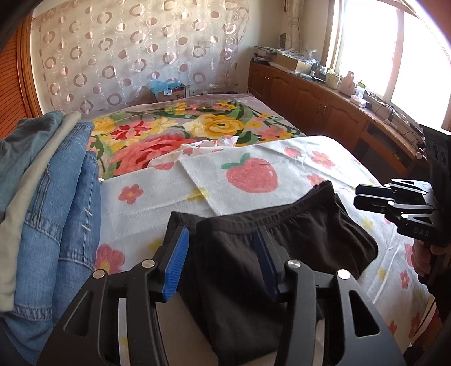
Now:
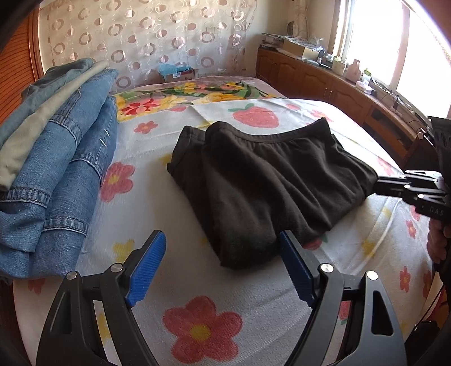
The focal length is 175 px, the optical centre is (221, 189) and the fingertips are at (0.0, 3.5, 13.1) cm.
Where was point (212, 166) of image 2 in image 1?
[207, 281]
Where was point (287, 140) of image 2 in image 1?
[287, 219]
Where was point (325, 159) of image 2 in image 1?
[326, 240]
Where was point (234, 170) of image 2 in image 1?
[229, 280]
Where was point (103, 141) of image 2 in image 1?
[86, 226]
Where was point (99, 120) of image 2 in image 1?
[78, 197]
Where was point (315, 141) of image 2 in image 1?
[317, 216]
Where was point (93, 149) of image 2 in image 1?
[77, 242]
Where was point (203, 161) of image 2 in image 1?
[197, 266]
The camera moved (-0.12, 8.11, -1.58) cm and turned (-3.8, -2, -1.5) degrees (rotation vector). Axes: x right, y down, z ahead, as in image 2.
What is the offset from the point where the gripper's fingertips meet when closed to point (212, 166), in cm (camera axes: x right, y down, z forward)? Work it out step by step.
Match in image 1: (207, 281)
Lens distortion: too large to triangulate
Depth by eye ≈ 14.5 cm
Right of the camera = (x − centre x) × depth ÷ focal length = (212 − 221) × 14.5 ÷ 175 = -0.7 cm
Down from the camera = (y − centre y) × depth ÷ focal length = (166 − 189) × 14.5 ÷ 175 = -1.9 cm
Offset = (right, down, depth) − fingertips = (-0.7, -1.9, 14.5) − (0.0, 3.5, 13.1) = (-0.7, -5.4, 1.4) cm
Between the fingers? no
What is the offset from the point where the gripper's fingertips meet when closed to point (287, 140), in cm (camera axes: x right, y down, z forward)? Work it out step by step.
Match in image 1: (287, 219)
Lens distortion: too large to triangulate
Depth by eye ≈ 18.7 cm
Right of the camera ≈ 7.7 cm
Down from the camera ≈ -5.7 cm
Offset = (right, down, depth) − fingertips = (7.7, -5.7, 18.7) − (0.0, 3.5, 13.1) = (7.7, -9.2, 5.6) cm
Between the fingers? no
